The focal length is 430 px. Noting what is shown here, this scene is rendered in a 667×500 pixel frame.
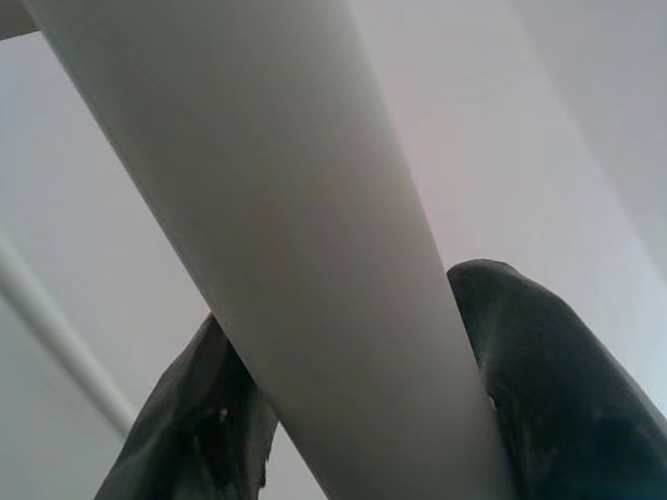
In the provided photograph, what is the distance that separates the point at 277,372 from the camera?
0.208 ft

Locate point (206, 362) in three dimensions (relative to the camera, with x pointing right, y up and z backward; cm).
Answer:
(-1.9, -1.7, -6.4)

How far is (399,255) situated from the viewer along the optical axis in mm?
61

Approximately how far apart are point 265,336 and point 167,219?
2.2cm

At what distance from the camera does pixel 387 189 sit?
0.06 metres

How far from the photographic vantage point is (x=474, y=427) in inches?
2.51

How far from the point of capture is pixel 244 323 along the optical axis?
0.06 meters

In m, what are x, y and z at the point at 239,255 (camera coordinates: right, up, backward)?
(-0.013, -0.001, -0.058)

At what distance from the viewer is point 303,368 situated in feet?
0.20

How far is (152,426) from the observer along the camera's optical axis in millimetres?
61

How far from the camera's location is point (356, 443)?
0.06 metres

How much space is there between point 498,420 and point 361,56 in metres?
0.06
